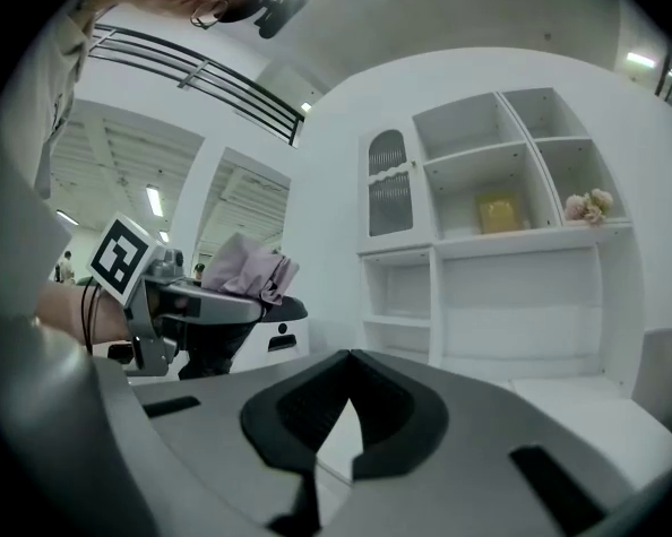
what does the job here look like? Someone seems to be handling a piece of cloth with a hand-held gripper near a white shelf unit.
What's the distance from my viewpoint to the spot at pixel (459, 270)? ~24.1 inches
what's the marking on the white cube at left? A black and white square fiducial-style marker
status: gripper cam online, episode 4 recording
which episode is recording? Episode 4 is recording.
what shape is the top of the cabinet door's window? The top of the window is arched.
